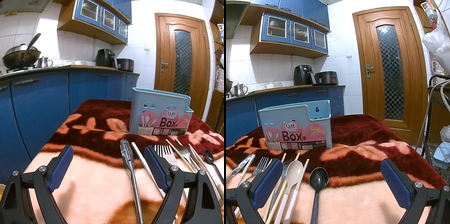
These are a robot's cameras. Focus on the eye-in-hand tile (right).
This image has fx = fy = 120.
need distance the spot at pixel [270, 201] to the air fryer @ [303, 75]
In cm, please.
My estimate is 135cm.
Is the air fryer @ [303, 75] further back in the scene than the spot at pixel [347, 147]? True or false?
true
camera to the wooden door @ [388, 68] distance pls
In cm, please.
Close to 134cm.
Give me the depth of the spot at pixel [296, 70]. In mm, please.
That's 1324mm.
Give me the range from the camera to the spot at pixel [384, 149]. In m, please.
Depth: 0.24m.
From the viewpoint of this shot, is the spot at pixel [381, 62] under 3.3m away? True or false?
true
